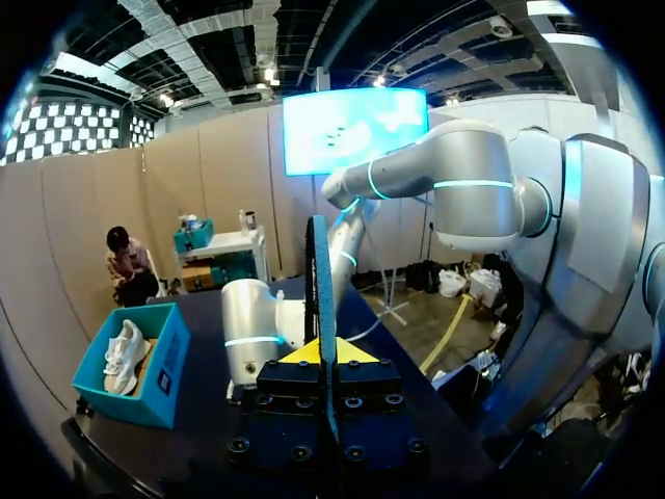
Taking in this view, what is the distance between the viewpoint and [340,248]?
1.765 feet

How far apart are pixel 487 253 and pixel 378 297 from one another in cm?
199.0

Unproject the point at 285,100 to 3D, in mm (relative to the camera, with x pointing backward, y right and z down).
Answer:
(-1282, -326, -1116)

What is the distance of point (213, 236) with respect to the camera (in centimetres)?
182.5

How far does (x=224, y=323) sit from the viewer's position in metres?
0.35

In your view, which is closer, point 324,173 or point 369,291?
point 324,173

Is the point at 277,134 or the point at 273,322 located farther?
the point at 277,134

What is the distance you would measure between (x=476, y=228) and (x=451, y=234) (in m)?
0.04

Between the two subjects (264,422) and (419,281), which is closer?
(264,422)

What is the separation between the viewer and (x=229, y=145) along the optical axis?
176.7 centimetres

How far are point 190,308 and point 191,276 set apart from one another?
962 millimetres

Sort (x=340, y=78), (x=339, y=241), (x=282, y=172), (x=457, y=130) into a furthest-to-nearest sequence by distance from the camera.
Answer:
1. (x=340, y=78)
2. (x=282, y=172)
3. (x=339, y=241)
4. (x=457, y=130)

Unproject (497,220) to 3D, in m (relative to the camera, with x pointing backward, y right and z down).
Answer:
(-0.218, 0.212, -0.043)

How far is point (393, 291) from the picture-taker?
2.20 metres

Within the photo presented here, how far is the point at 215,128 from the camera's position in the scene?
168.6 cm

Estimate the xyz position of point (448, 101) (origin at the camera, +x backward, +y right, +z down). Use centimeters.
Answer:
(-432.6, 326.5, -424.5)

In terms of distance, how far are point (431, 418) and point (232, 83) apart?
6.78 metres

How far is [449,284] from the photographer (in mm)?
2045

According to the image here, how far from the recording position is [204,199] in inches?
75.80

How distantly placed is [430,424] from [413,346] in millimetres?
1292

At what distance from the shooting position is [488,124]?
0.19 metres

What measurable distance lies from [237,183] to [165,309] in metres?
1.66

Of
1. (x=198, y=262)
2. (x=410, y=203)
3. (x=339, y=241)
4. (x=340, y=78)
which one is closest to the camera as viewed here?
(x=339, y=241)
